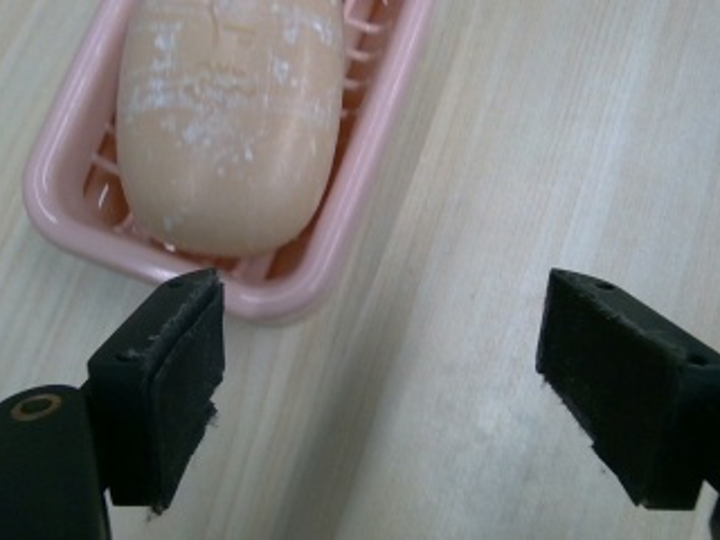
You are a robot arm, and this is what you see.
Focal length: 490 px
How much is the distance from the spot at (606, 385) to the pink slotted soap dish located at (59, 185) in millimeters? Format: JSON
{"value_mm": 136}
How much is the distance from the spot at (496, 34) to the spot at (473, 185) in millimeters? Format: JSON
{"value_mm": 54}
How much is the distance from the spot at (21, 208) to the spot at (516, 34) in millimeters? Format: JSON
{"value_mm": 175}
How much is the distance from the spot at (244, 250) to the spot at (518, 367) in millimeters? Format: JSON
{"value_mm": 94}
